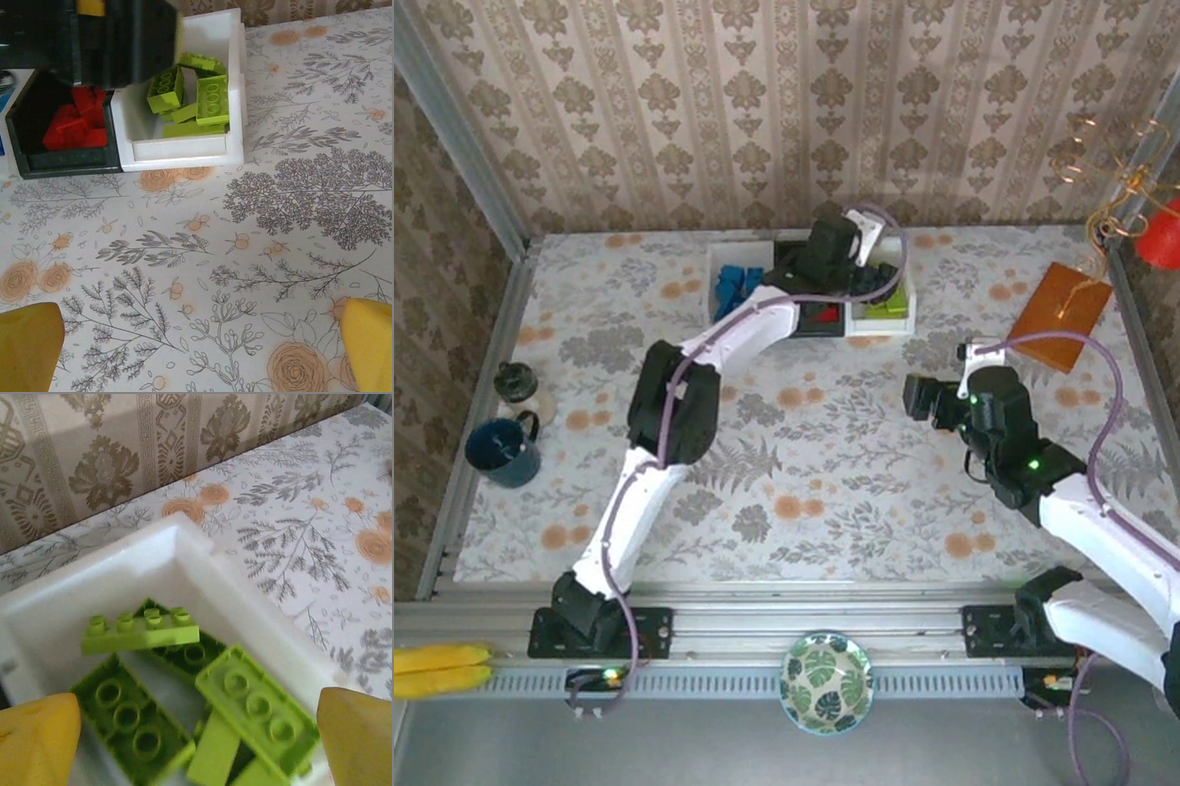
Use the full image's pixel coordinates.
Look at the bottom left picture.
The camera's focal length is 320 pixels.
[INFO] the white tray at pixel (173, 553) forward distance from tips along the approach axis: 11.7 centimetres
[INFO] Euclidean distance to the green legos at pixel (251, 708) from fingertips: 7.9 centimetres
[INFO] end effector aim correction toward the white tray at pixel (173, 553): Left: 1.4 centimetres, then up: 0.7 centimetres
